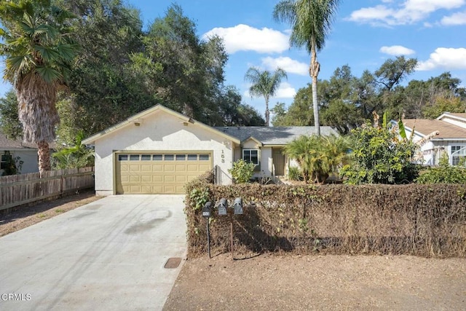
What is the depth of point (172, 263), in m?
5.242
